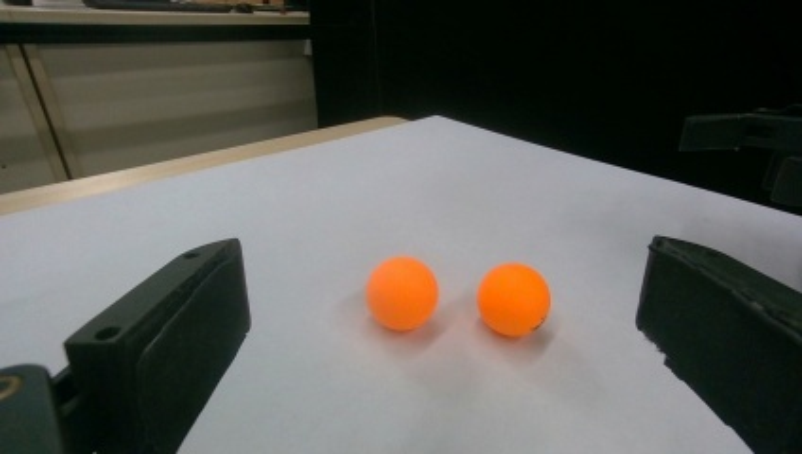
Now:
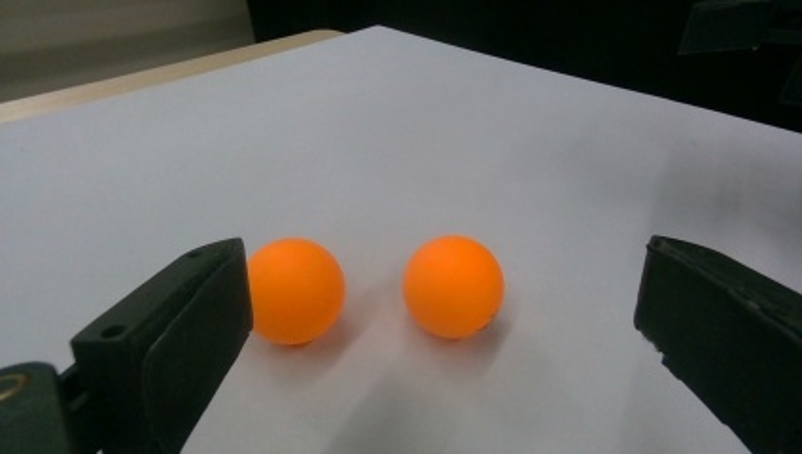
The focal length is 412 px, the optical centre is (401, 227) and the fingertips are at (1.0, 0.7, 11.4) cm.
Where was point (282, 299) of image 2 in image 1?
[395, 297]
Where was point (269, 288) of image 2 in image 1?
[386, 288]
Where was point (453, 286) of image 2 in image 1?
[516, 294]
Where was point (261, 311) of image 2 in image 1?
[379, 304]
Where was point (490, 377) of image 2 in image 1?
[541, 365]
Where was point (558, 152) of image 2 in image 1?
[592, 219]
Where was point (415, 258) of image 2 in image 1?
[487, 277]
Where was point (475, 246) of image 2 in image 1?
[531, 271]
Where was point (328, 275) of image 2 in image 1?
[427, 283]
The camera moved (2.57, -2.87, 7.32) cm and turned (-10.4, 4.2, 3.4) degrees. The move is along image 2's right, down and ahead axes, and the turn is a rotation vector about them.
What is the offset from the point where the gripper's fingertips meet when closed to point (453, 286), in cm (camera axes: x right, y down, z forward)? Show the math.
Same point in image 1: (516, 294)
Lens distortion: small
Without the rotation = (516, 294) rotated by (10.4, -4.2, -3.4) degrees = (484, 212)
Parallax in y = 212 - 286 = -74 px
Pixels from centre = 212 - 227 = -15 px
Depth = (focal length * move down - pixels from centre * move ahead) / parallax = (412 * (-2.87) - (-15) * 7.32) / (-74) = (-1182.44 - (-109.8)) / (-74) = -1072.64 / (-74) = 14.5 cm
Right of the camera = (x - centre x) * depth / focal length = (453 - 401) * 14.5 / 412 = 1.8 cm
Down from the camera = (y - centre y) * depth / focal length = (286 - 227) * 14.5 / 412 = 2.1 cm
Offset = (right, down, depth) - fingertips = (1.8, 2.1, 14.5) - (1.0, 0.7, 11.4) = (0.8, 1.4, 3.1) cm
Between the fingers? no
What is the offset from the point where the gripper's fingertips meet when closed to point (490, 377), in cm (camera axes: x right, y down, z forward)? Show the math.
Same point in image 1: (541, 365)
Lens distortion: small
Without the rotation = (541, 365) rotated by (10.4, -4.2, -3.4) degrees = (508, 277)
Parallax in y = 277 - 377 = -100 px
Pixels from centre = 277 - 227 = 50 px
Depth = (focal length * move down - pixels from centre * move ahead) / parallax = (412 * (-2.87) - 50 * 7.32) / (-100) = (-1182.44 - 366) / (-100) = -1548.44 / (-100) = 15.5 cm
Right of the camera = (x - centre x) * depth / focal length = (490 - 401) * 15.5 / 412 = 3.3 cm
Down from the camera = (y - centre y) * depth / focal length = (377 - 227) * 15.5 / 412 = 5.6 cm
Offset = (right, down, depth) - fingertips = (3.3, 5.6, 15.5) - (1.0, 0.7, 11.4) = (2.3, 4.9, 4.1) cm
Between the fingers? no
